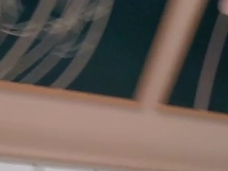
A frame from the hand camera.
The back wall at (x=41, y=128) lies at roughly 54 cm from the camera.
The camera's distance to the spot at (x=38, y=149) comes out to 55 cm.
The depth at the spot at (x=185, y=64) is 57 cm.
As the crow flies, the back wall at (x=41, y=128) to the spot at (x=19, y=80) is 9 cm.
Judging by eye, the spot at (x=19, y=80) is 50 cm from the camera.
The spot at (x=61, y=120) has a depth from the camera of 54 cm.
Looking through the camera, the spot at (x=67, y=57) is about 51 cm away.
